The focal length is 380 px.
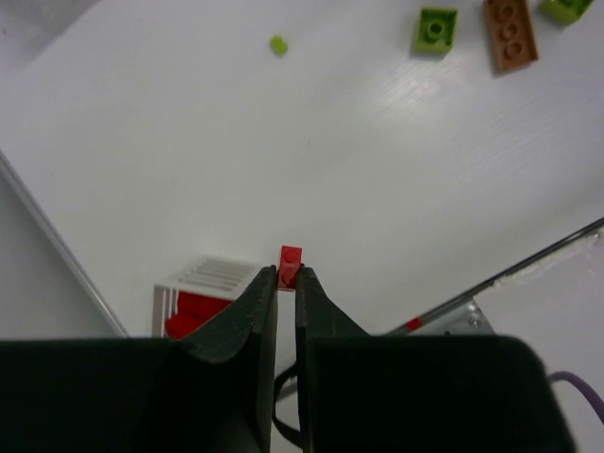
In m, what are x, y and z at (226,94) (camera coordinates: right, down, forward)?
(-0.076, -0.134, 0.379)

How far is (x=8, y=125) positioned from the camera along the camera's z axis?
0.424 metres

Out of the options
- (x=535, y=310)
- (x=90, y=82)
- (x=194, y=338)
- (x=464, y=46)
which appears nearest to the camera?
(x=194, y=338)

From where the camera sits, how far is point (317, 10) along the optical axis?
1.156 ft

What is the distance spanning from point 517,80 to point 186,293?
0.362 meters

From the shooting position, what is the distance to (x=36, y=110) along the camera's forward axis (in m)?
0.415

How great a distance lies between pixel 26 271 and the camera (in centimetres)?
48.3

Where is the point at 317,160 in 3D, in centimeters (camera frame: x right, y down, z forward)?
(1.6, -6.7, 37.6)

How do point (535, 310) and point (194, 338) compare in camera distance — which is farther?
point (535, 310)

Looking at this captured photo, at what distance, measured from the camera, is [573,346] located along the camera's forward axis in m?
0.362

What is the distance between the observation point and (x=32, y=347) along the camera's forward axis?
0.109 feet

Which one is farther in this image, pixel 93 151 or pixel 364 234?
pixel 93 151

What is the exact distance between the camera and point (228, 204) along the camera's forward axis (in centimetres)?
39.8

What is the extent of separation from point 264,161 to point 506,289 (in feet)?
0.889

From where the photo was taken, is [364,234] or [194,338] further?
[364,234]

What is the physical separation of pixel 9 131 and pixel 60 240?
13.5 centimetres

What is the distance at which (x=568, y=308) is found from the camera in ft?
1.169

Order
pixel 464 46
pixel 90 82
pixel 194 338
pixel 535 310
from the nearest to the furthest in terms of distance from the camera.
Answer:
pixel 194 338 → pixel 464 46 → pixel 535 310 → pixel 90 82

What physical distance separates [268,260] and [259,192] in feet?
0.239

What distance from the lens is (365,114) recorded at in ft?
1.185

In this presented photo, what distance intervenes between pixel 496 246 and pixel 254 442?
0.350m

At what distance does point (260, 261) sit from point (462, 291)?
0.690 ft

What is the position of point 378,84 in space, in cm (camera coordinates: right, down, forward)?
(7.3, -13.5, 35.5)
